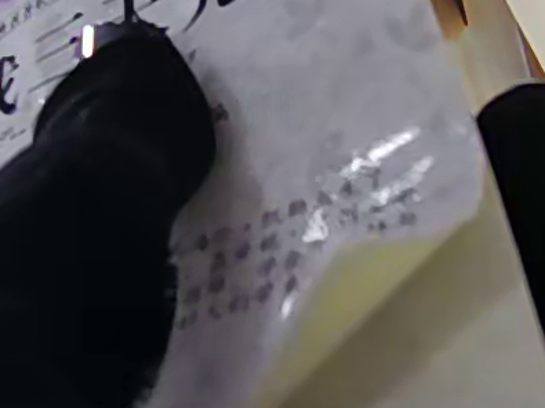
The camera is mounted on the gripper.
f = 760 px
Camera-to-surface at (108, 17) range? Measure in centimeters. Just the number.
=> 13.6
Is the surface at (127, 14) set back farther from the camera than the surface at (409, 310)? (Y/N)
=> Y.
What is the depth value of the surface at (469, 297)? Measure in centimeters. Just the number.
=> 8.0
How far is the surface at (409, 310) to the surface at (469, 297)? Measure in centimeters. Just the number.
=> 0.7
Say the depth of the surface at (471, 342). Measure in centimeters. Just the number.
=> 7.9
The surface at (440, 365) — depth? Measure in centimeters. Just the number.
=> 7.9
